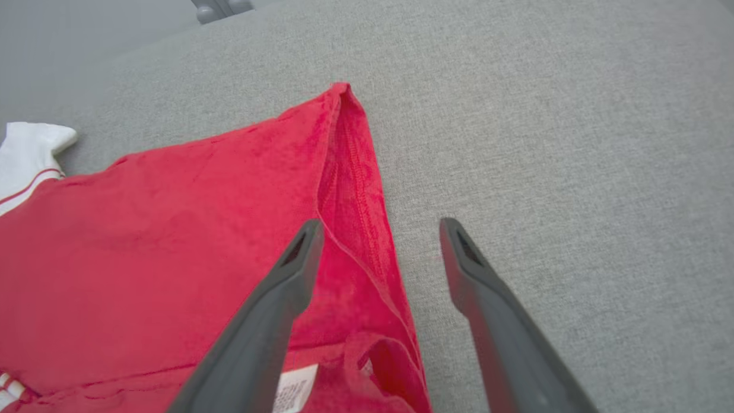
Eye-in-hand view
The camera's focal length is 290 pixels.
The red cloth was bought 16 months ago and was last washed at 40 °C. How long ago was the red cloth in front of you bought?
16 months ago
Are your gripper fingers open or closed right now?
Open, with a gap between them
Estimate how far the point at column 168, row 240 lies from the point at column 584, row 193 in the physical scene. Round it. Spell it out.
twenty-seven centimetres
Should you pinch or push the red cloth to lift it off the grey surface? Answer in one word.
Pinch
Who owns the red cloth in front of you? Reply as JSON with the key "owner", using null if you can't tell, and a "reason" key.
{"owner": null, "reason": "The photo does not show who the red cloth belongs to."}
